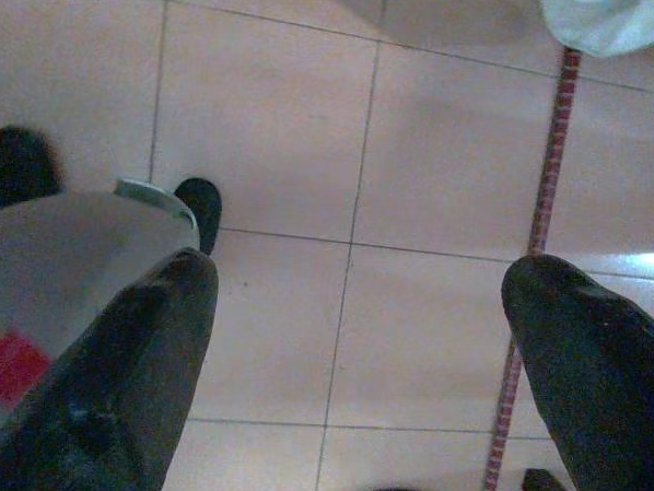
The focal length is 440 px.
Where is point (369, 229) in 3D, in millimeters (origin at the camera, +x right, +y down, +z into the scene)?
(63, -25, 667)

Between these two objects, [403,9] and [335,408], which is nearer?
[403,9]

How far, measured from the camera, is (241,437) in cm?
68.7

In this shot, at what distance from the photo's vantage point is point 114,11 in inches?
22.10

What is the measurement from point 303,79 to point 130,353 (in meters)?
0.61

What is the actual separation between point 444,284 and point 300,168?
0.957ft

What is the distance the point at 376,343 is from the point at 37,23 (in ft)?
2.10

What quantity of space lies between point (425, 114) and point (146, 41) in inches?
15.70

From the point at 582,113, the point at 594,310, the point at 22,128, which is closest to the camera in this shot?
the point at 594,310

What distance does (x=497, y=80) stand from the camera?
66.5 centimetres

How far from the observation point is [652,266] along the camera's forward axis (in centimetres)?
77.2

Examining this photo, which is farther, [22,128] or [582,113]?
[582,113]

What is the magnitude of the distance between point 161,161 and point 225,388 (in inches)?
13.74

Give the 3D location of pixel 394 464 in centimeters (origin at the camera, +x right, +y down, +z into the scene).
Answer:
(11.3, 36.9, 74.4)

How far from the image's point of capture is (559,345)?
79 millimetres

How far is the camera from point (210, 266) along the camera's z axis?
98 mm

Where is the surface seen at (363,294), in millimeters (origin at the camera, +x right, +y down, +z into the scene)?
(56, 76, 683)

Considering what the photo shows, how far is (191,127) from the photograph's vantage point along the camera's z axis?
0.60 m

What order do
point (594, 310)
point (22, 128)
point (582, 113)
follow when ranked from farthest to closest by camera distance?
point (582, 113)
point (22, 128)
point (594, 310)

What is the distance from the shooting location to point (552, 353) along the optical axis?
82 millimetres

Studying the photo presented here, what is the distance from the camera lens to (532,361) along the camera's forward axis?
0.296 feet

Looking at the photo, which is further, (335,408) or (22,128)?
(335,408)

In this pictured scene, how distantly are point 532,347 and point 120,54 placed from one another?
63.3cm
